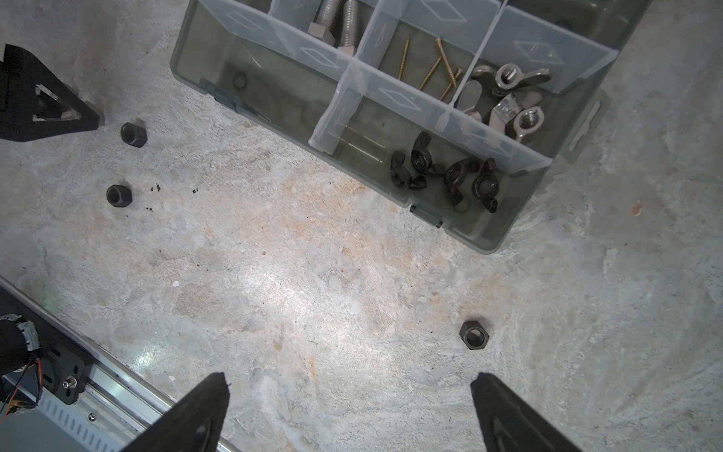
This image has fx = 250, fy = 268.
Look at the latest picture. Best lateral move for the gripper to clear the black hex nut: left.
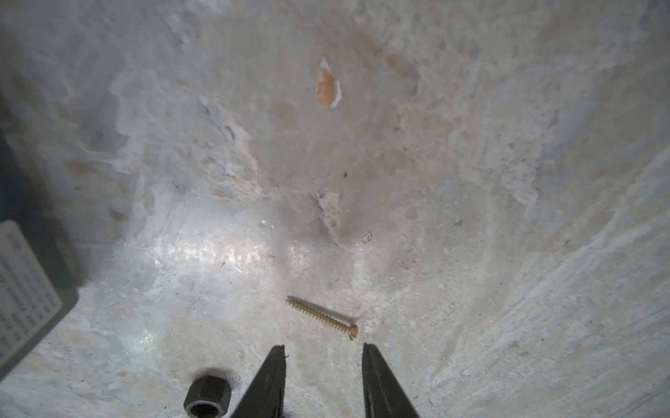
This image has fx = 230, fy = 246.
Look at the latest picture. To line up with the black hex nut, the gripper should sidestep left.
